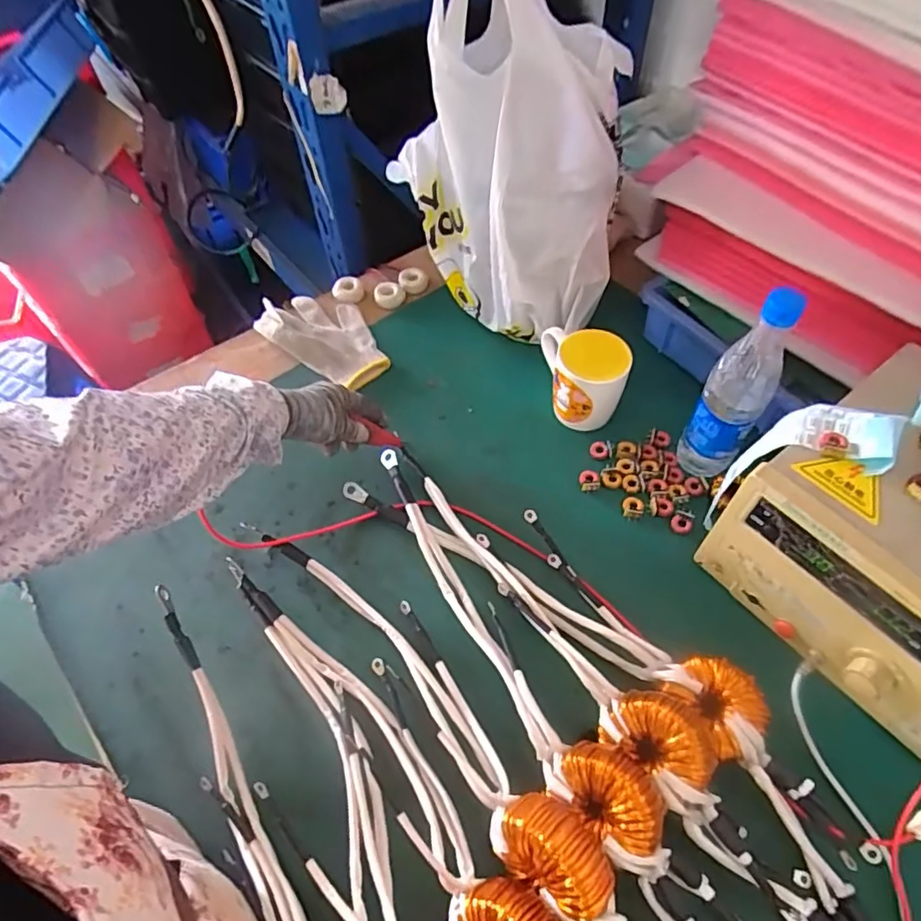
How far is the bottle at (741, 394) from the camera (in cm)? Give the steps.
Endpoints: (799, 292), (686, 471)
Real size: about 21.9 cm
Size in the image = sqrt((799 - 686)^2 + (471 - 292)^2) = 212 px
Focal length: about 580 px
Distance from the camera = focal length * real size / size in the image = 580 * 21.9 / 212 = 59.9 cm
